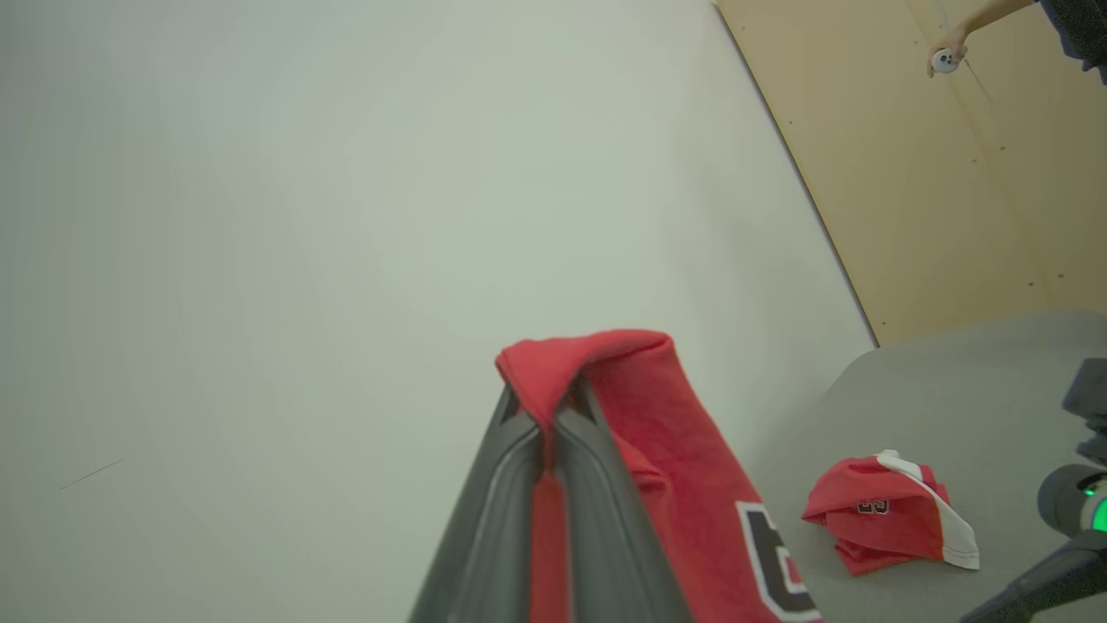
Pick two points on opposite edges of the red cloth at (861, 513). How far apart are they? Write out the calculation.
True span: about 16.7 cm
Endpoints: (803, 517), (951, 508)
Span in the image = sqrt((951 - 803)^2 + (517 - 508)^2) = 148 px
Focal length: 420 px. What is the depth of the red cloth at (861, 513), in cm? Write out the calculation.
Depth = focal length * true span / span in the image = 420 * 16.7 / 148 = 47.4 cm
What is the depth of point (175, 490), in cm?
57.4
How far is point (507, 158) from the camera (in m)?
1.008
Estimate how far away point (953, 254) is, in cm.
153.9
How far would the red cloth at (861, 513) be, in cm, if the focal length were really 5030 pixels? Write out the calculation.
Depth = focal length * true span / span in the image = 5030 * 16.7 / 148 = 567.6 cm
